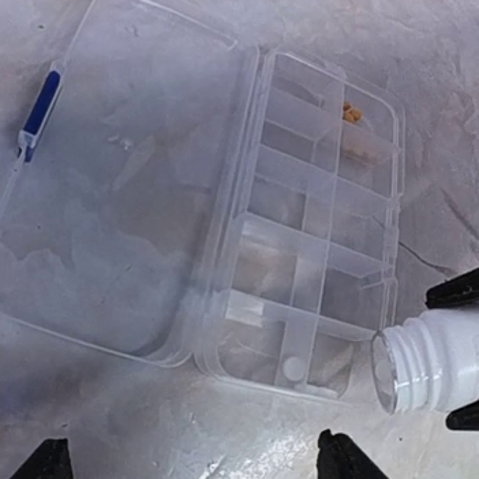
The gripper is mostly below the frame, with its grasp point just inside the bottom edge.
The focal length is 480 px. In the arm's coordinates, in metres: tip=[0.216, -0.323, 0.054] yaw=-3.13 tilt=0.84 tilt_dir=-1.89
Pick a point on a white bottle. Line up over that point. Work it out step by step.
White bottle: pixel (441, 360)
Going straight down, the gripper lands at: (143, 436)
Gap right in the image ≈ 0.070 m
Gap up in the image ≈ 0.018 m
Image right, in the arm's axes = (cos(yaw), sin(yaw)) = (cos(-3.13), sin(-3.13)) = (-1.000, -0.012)
Image up, in the arm's axes = (-sin(yaw), cos(yaw)) = (0.012, -1.000)
Move = gap right × image right + gap up × image up = 0.070 × (-1.000, -0.012) + 0.018 × (0.012, -1.000) = (-0.070, -0.019) m
New position = tip + move = (0.216, -0.323) + (-0.070, -0.019) = (0.146, -0.342) m
Length of the move = √((-0.070)² + (-0.019)²) = 0.073 m
Already lined up (within 0.02 m)? 0.073 ≥ 0.02, so no
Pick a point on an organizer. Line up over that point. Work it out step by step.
Organizer: pixel (198, 210)
Going straight down, the gripper lands at: (143, 436)
Gap right in the image ≈ 0.020 m
Gap up in the image ≈ 0.075 m
Image right, in the arm's axes = (cos(yaw), sin(yaw)) = (cos(-3.13), sin(-3.13)) = (-1.000, -0.012)
Image up, in the arm's axes = (-sin(yaw), cos(yaw)) = (0.012, -1.000)
Move = gap right × image right + gap up × image up = 0.020 × (-1.000, -0.012) + 0.075 × (0.012, -1.000) = (-0.019, -0.075) m
New position = tip + move = (0.216, -0.323) + (-0.019, -0.075) = (0.197, -0.398) m
Length of the move = √((-0.019)² + (-0.075)²) = 0.077 m
Already lined up (within 0.02 m)? 0.077 ≥ 0.02, so no
